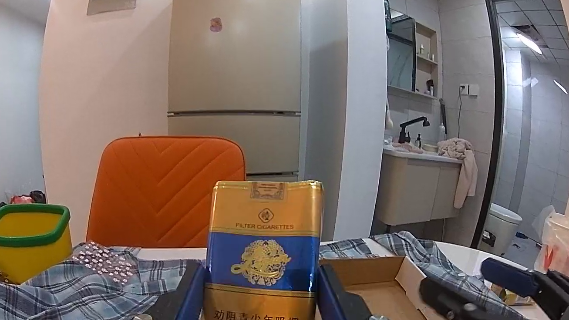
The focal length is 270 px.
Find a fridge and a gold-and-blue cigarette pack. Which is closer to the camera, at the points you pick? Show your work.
Fridge: at (235, 46), depth: about 89.1 cm
Gold-and-blue cigarette pack: at (259, 298), depth: about 10.9 cm
Depths: 10.9 < 89.1
Answer: gold-and-blue cigarette pack
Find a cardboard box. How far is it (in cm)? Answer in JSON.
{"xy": [388, 284], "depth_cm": 32.3}
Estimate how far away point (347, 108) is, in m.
1.132
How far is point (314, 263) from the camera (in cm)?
11.1
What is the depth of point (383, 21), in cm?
102.1
